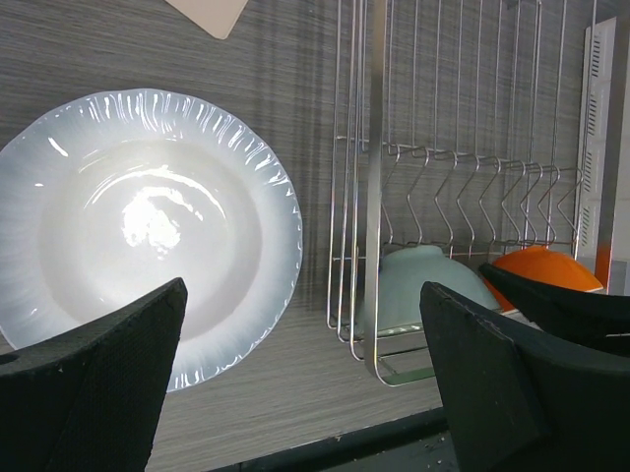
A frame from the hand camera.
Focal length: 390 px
**Does dragging the large white round plate located at [134, 189] leftward take it away from the middle of the image?
1) yes
2) no**
1) yes

**If the photo were rotated a quarter turn counterclockwise, would the bowl located at [535, 263] end up nearer the top or bottom?
1) bottom
2) top**
2) top

**Trimming one side off the image so that the bowl located at [535, 263] stays in, which side goes, the left or right?
1) left
2) right**
1) left

